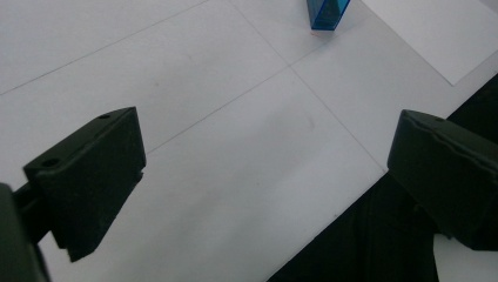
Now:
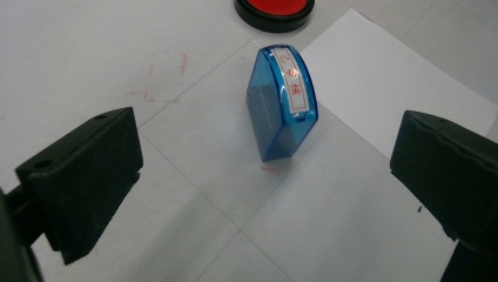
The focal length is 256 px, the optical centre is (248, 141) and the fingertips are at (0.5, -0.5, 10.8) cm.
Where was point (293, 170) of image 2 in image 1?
[334, 39]
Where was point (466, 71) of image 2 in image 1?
out of view
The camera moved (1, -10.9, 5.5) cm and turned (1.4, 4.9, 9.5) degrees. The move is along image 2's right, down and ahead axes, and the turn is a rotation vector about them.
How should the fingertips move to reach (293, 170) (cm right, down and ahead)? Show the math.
In image 1: (334, 39)
Lens distortion: small
With the camera's turn undone = (334, 39) rotated by (-1.4, -4.9, -9.5) degrees = (293, 38)
Parallax in y = 38 - 170 = -132 px
Pixels from centre = 38 - 141 = -103 px
Depth = (focal length * move down - pixels from centre * move ahead) / parallax = (256 * (-10.9) - (-103) * 5.5) / (-132) = (-2790.4 - (-566.5)) / (-132) = -2223.9 / (-132) = 16.8 cm
Right of the camera = (x - centre x) * depth / focal length = (293 - 248) * 16.8 / 256 = 3.0 cm
Down from the camera = (y - centre y) * depth / focal length = (170 - 141) * 16.8 / 256 = 1.9 cm
Offset = (right, down, depth) - fingertips = (3.0, 1.9, 16.8) - (0.5, -0.5, 10.8) = (2.5, 2.4, 6.0) cm
Between the fingers? no
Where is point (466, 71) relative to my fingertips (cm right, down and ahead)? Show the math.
In image 1: out of view, so can't triangulate
Depth by eye ≈ 22.0 cm
Right of the camera ≈ 19.0 cm
Down from the camera ≈ -6.1 cm
Offset = (right, down, depth) - fingertips = (19.0, -6.1, 22.0) - (0.5, -0.5, 10.8) = (18.5, -5.6, 11.2) cm
Between the fingers? no
